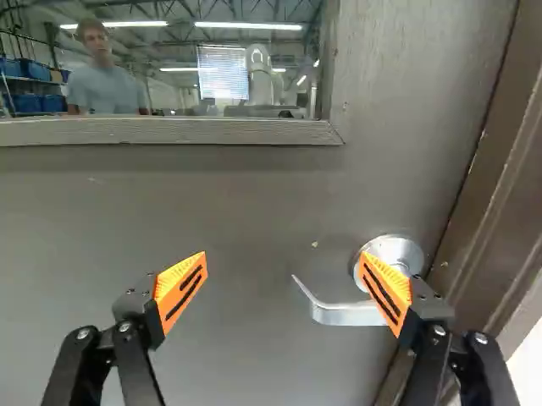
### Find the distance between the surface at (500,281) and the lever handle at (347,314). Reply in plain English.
Looks like 15.2 centimetres.

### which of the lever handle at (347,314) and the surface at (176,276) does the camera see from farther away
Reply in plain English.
The lever handle at (347,314) is more distant.

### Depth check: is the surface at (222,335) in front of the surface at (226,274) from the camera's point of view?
No.

